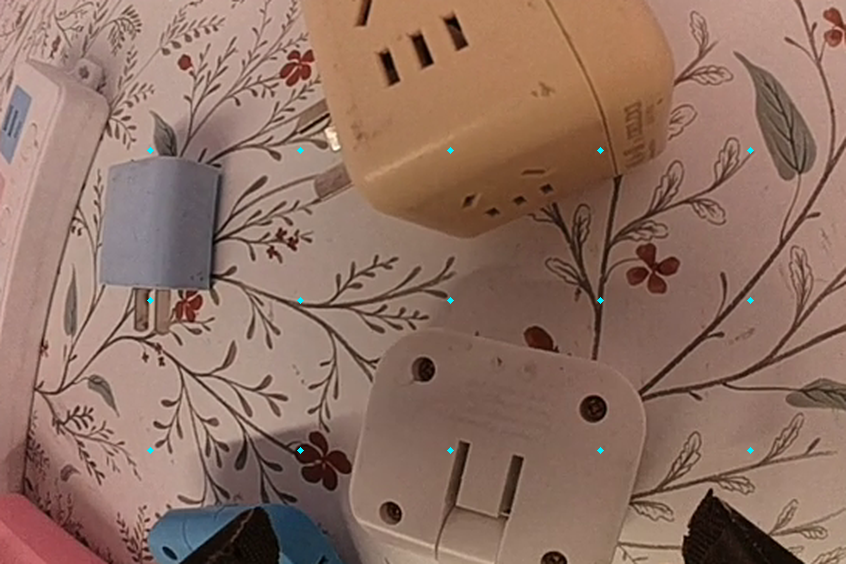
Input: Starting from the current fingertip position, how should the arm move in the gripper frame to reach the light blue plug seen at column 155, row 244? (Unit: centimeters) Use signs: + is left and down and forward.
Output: [9.9, -3.4, 7.0]
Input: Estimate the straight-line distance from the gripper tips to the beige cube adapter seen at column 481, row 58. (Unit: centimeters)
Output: 8.7
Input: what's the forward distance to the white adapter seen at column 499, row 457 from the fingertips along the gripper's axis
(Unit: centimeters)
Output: 2.2
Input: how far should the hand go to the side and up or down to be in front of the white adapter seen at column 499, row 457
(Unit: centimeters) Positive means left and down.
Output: [-0.4, -0.2]
